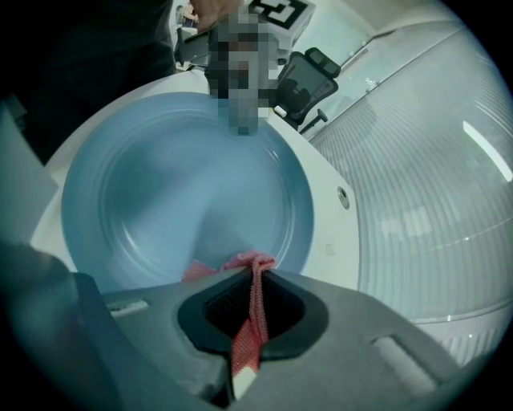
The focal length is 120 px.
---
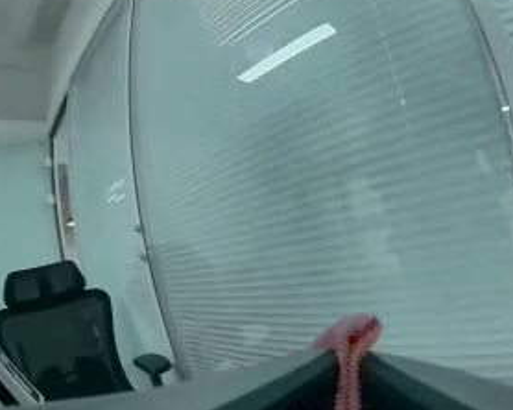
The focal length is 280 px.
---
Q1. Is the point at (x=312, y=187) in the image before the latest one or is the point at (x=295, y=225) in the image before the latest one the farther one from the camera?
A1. Of the point at (x=312, y=187) in the image before the latest one and the point at (x=295, y=225) in the image before the latest one, the one with the larger depth is the point at (x=312, y=187) in the image before the latest one.

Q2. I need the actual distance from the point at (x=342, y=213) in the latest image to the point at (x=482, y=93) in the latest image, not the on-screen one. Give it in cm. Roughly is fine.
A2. The estimated distance from the point at (x=482, y=93) in the latest image to the point at (x=342, y=213) in the latest image is 31 cm.

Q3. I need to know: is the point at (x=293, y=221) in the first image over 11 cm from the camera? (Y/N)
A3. Y

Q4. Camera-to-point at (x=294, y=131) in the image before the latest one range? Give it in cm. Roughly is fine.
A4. The z-distance from the camera to the point at (x=294, y=131) in the image before the latest one is 27 cm.

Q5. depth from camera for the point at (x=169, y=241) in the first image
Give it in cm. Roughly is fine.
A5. The distance between the lens and the point at (x=169, y=241) in the first image is 9 cm.

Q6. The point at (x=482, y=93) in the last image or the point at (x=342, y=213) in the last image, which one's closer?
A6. Of the point at (x=482, y=93) in the last image and the point at (x=342, y=213) in the last image, the one nearer the lens is the point at (x=482, y=93) in the last image.

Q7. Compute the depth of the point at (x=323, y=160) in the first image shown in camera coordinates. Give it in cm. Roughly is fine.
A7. The depth of the point at (x=323, y=160) in the first image shown is 30 cm.

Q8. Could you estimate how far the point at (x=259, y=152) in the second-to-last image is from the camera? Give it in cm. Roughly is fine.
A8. The point at (x=259, y=152) in the second-to-last image sits 17 cm from the camera.

